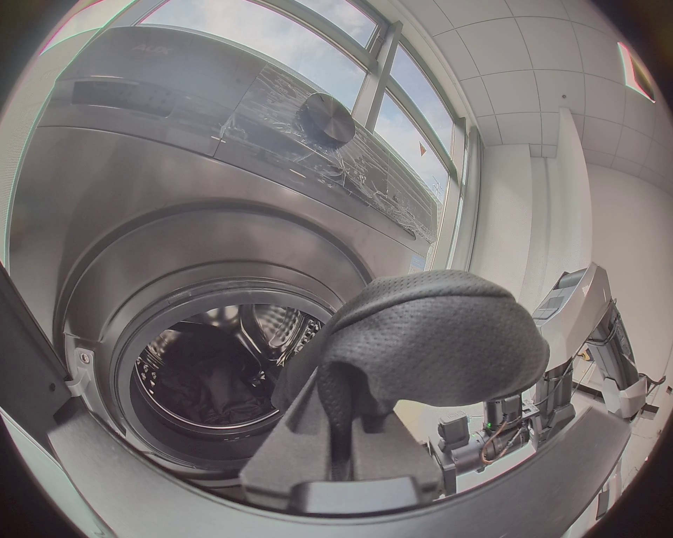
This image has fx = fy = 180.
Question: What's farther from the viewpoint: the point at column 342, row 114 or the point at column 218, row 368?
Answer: the point at column 218, row 368

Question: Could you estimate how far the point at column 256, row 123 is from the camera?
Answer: 11.7 cm

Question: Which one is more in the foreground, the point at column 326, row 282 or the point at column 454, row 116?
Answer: the point at column 326, row 282

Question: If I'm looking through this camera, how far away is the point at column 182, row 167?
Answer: 9.9 cm

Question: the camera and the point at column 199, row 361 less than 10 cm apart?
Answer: no

